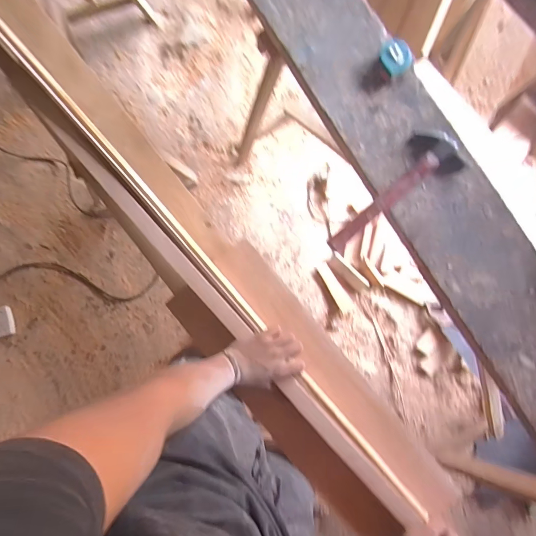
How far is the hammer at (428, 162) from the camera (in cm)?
71.7
